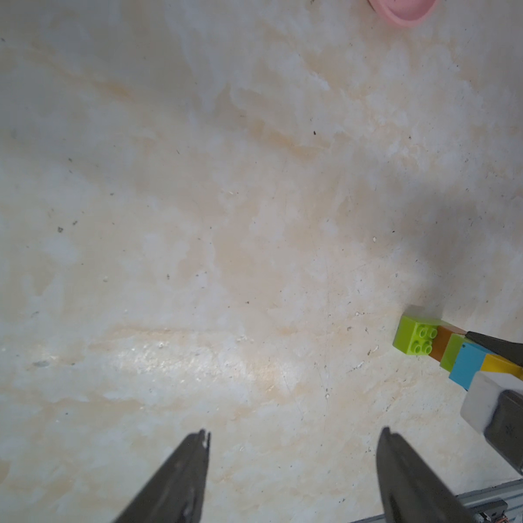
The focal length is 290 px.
[request] Tell me how far the end effector's fingertips are from the green square brick at 450,353. In cm, please. Leave out the unit.
[reply] 22.6
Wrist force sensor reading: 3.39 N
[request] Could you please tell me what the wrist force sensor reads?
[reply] 3.39 N
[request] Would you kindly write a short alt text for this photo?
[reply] Looking down past two dark gripper fingers at a pale mottled surface, with a row of colourful bricks at the right and part of a pink round object at the top.
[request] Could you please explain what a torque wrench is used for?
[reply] A torque wrench is used to tighten a nut or bolt to a specific torque.
[request] Is the separation between the yellow brick at 502,364 and the tool tip below 8 cm? Yes or no?
[reply] No
[request] With 6.8 cm more along my pointing direction, would I still be short of the spot at 416,338? Yes or no?
[reply] Yes
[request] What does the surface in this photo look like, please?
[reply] A pale, mottled cream-and-beige surface
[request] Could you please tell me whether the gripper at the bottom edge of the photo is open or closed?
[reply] The gripper is open, with its two dark fingers held well apart.
